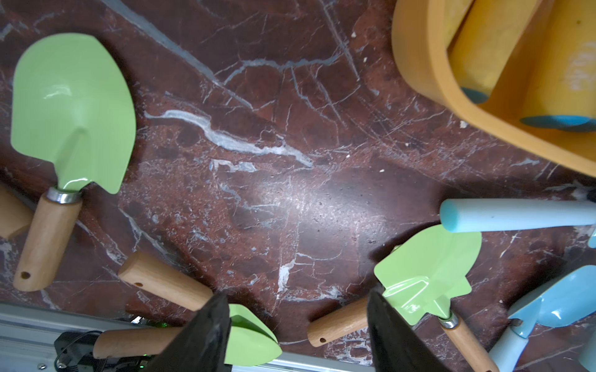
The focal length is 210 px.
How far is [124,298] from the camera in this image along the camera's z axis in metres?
0.224

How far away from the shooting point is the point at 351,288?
22.1cm

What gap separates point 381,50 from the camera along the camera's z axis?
0.136 metres

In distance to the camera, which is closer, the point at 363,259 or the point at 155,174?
the point at 155,174

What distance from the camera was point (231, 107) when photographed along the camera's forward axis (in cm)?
14.9

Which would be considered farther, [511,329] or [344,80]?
[511,329]

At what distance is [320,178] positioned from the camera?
17.1cm

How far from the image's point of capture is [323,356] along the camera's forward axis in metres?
0.268

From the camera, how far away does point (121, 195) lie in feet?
0.577

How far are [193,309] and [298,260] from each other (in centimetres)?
11.0

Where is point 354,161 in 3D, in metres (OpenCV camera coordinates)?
(0.045, -0.017, 0.165)

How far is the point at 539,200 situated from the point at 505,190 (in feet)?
0.071

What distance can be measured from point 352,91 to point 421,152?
2.82 inches

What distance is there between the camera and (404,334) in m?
0.068

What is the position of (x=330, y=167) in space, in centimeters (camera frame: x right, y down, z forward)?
(2.7, -1.3, 16.7)

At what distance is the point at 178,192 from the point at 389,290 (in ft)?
0.681

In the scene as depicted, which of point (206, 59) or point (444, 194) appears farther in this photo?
point (444, 194)
